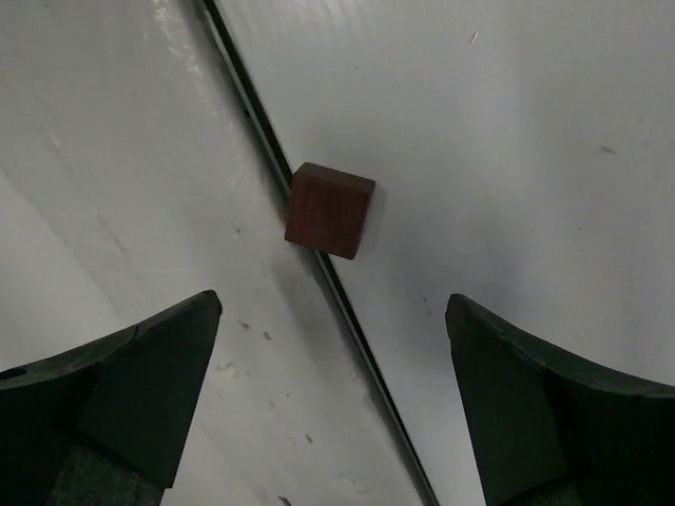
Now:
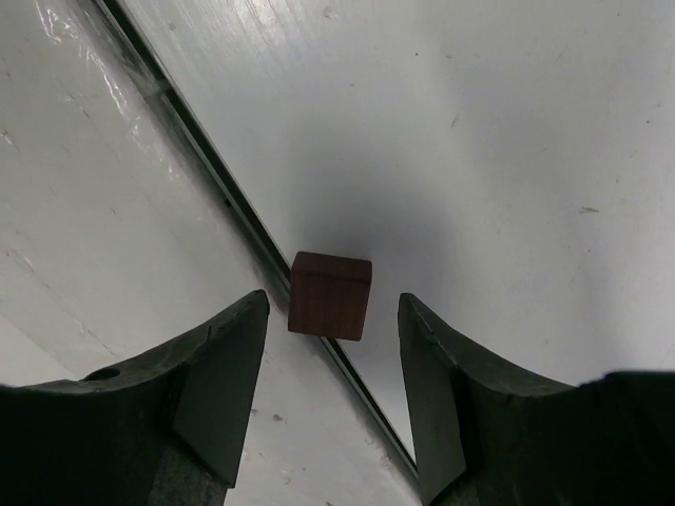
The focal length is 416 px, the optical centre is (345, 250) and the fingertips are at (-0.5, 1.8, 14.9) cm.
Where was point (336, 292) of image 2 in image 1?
[334, 202]
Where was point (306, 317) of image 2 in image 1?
[303, 226]
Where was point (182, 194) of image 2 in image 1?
[201, 87]
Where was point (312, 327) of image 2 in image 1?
[308, 237]
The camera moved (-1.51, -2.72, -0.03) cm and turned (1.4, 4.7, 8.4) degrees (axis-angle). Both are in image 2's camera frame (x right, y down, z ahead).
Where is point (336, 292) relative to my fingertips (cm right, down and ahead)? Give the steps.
In image 1: (334, 202)
Lens distortion: small
With the camera's turn undone = (334, 202) rotated by (-1.4, -4.7, -8.4) degrees = (294, 217)
Disparity in y = 217 − 292 = -75 px
Pixels from centre = 217 − 250 = -33 px
Depth = (focal length × move down − pixels from centre × move ahead) ÷ disparity = (416 × (-2.72) − (-33) × (-0.03)) ÷ (-75) = (-1131.52 − 0.99) ÷ (-75) = -1132.51 ÷ (-75) = 15.1 cm
Right of the camera = (x − centre x) × depth ÷ focal length = (336 − 345) × 15.1 ÷ 416 = -0.3 cm
Down from the camera = (y − centre y) × depth ÷ focal length = (292 − 250) × 15.1 ÷ 416 = 1.5 cm
Offset = (right, down, depth) − fingertips = (-0.3, 1.5, 15.1) − (-0.5, 1.8, 14.9) = (0.2, -0.3, 0.2) cm
If I closed now, would that point be between the fingertips? yes
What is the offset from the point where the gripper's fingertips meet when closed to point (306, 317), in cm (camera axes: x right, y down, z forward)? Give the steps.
In image 1: (303, 226)
Lens distortion: small
With the camera's turn undone = (303, 226) rotated by (-1.4, -4.7, -8.4) degrees = (266, 245)
Disparity in y = 245 − 317 = -72 px
Pixels from centre = 245 − 250 = -5 px
Depth = (focal length × move down − pixels from centre × move ahead) ÷ disparity = (416 × (-2.72) − (-5) × (-0.03)) ÷ (-72) = (-1131.52 − 0.15) ÷ (-72) = -1131.67 ÷ (-72) = 15.7 cm
Right of the camera = (x − centre x) × depth ÷ focal length = (306 − 345) × 15.7 ÷ 416 = -1.5 cm
Down from the camera = (y − centre y) × depth ÷ focal length = (317 − 250) × 15.7 ÷ 416 = 2.5 cm
Offset = (right, down, depth) − fingertips = (-1.5, 2.5, 15.7) − (-0.5, 1.8, 14.9) = (-1.0, 0.7, 0.8) cm
If I closed now, would that point be between the fingertips? maybe
